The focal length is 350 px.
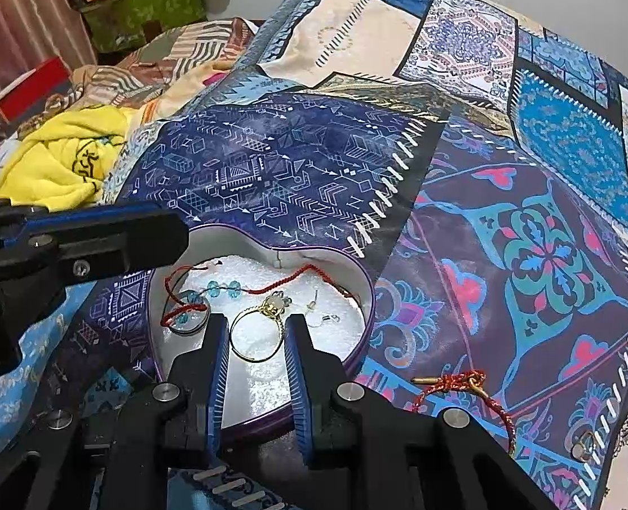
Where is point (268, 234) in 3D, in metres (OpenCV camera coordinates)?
(-0.026, -0.012, 0.195)

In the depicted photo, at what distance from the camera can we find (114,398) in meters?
0.137

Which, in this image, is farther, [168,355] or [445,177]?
[445,177]

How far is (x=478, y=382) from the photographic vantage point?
0.505 feet

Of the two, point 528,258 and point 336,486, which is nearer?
point 336,486

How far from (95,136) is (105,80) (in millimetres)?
468

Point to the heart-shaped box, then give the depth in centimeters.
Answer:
(366, 318), 13.9 centimeters

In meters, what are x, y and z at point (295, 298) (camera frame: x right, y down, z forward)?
(-0.008, 0.019, 0.154)

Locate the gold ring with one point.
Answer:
[257,335]

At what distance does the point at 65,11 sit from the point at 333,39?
1.518 meters

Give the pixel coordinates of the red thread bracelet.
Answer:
[466, 387]

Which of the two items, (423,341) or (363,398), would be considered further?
(423,341)

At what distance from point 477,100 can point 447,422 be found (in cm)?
42.6

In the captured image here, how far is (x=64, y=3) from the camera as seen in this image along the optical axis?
0.982 m

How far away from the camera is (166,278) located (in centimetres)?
14.9

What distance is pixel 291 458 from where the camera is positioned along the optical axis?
132 millimetres

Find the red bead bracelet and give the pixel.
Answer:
(229,287)

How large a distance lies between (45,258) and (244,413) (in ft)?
0.277

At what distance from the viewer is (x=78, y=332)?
166mm

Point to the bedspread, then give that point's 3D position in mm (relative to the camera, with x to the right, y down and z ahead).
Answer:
(543, 234), at (145, -10, 183)

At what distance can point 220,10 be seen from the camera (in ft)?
4.431

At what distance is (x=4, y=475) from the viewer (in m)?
0.036
